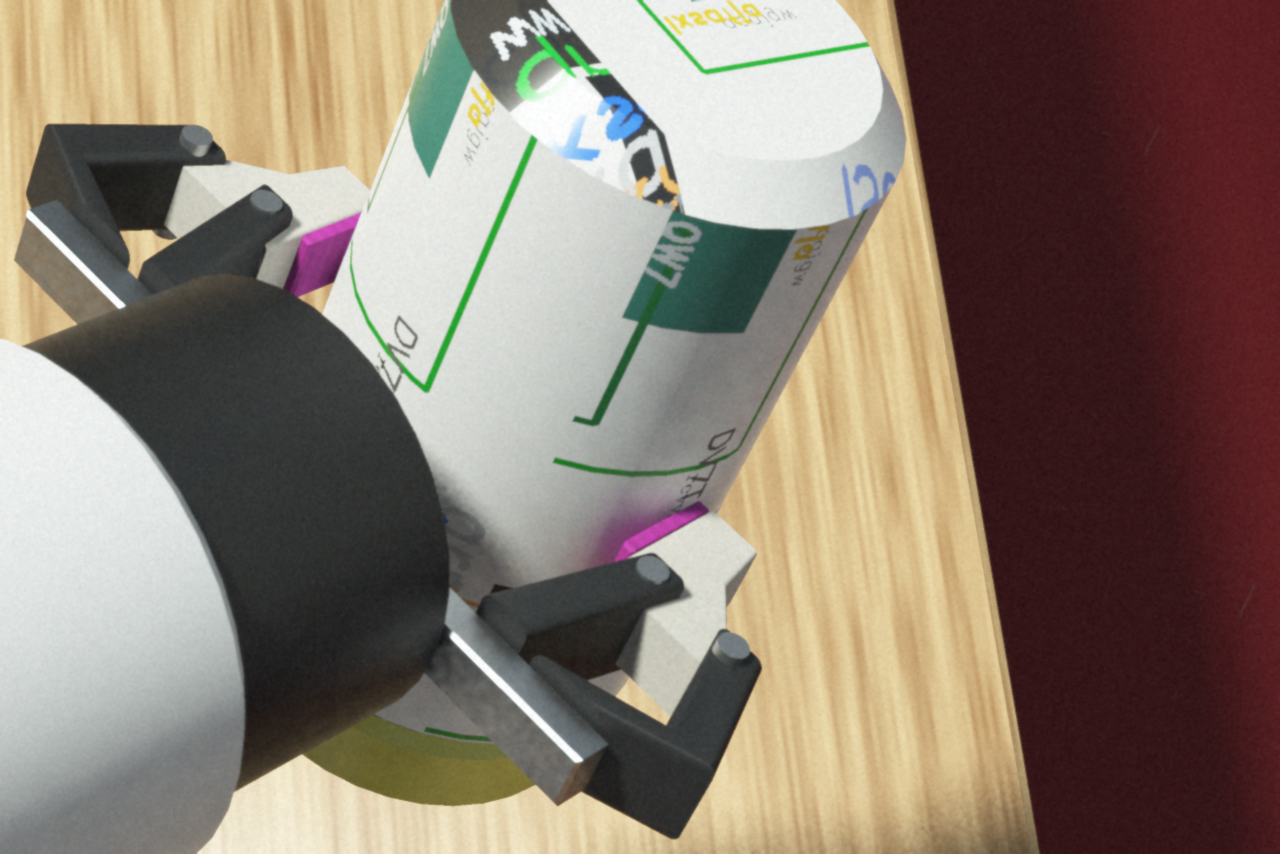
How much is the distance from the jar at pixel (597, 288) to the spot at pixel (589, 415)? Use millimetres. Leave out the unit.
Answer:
21
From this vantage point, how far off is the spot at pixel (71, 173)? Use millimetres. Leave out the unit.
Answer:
408
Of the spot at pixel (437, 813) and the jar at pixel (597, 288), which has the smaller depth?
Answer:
jar at pixel (597, 288)
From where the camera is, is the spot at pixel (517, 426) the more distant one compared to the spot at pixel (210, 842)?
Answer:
No.
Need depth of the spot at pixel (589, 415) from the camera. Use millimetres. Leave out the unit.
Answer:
387
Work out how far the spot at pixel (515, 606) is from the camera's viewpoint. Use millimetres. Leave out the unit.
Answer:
377
